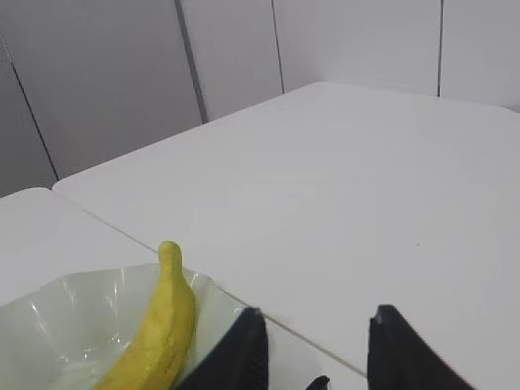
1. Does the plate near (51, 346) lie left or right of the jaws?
Left.
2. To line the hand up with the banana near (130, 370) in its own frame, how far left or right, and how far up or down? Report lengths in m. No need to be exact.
Left by 0.12 m, down by 0.16 m.
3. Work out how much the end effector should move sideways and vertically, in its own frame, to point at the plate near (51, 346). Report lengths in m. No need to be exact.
Left by 0.20 m, down by 0.17 m.
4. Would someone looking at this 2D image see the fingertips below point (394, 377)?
No.
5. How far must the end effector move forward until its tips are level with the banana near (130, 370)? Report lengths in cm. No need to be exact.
16 cm.
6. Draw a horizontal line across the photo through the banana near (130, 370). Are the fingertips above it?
Yes.
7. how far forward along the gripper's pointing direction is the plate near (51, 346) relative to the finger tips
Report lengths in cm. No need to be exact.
21 cm.
